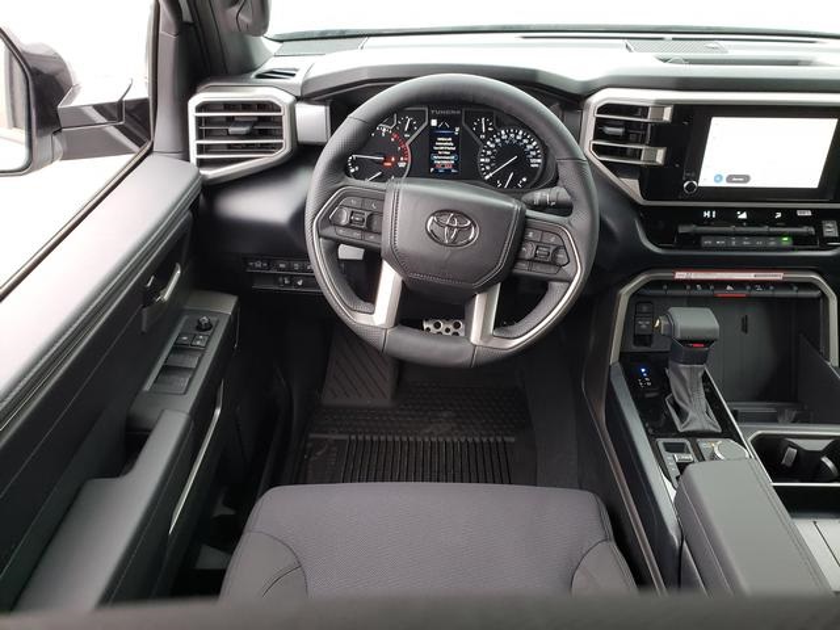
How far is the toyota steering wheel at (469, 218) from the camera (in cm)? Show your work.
Edge pixels: (304, 219), (599, 219)
Actual size ~ 40.0 cm
Apparent size = 599 - 304 = 295 px
Focal length ~ 630 px
Distance from the camera = focal length * actual size / apparent size = 630 * 40.0 / 295 = 85.4 cm
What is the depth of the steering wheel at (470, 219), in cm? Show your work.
Edge pixels: (304, 219), (599, 219)
Actual size ~ 40.1 cm
Apparent size = 599 - 304 = 295 px
Distance from the camera = focal length * actual size / apparent size = 630 * 40.1 / 295 = 85.6 cm
